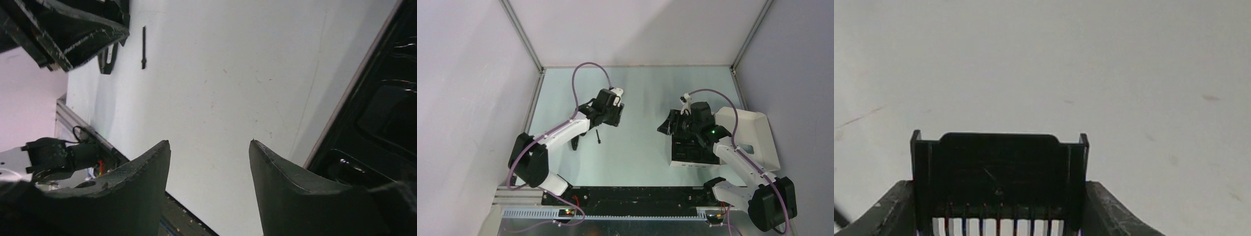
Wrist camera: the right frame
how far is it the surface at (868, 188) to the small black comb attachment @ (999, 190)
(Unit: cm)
approx. 14.0 cm
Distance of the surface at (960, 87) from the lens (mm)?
approx. 249 mm
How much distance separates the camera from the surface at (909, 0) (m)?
approx. 0.241 m
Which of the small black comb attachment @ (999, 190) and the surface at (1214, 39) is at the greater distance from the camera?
the surface at (1214, 39)
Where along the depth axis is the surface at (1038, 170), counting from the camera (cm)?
approx. 13.7 cm
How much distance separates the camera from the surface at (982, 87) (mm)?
approx. 250 mm
